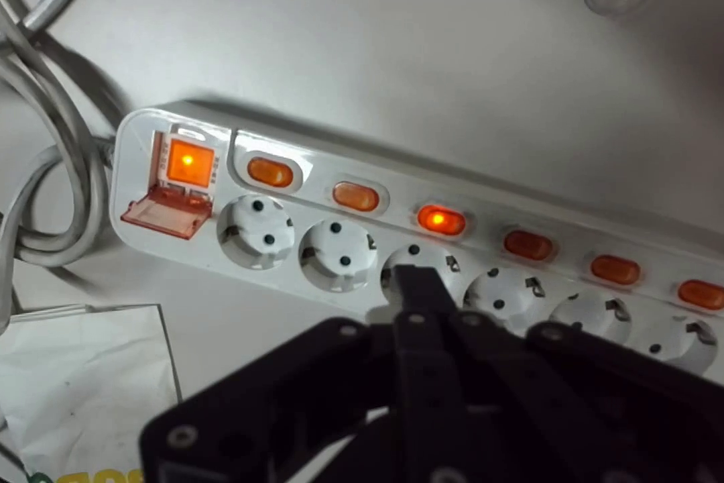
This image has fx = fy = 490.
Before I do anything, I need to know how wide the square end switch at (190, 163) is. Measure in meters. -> 0.022
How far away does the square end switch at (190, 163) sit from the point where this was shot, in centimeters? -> 23.8
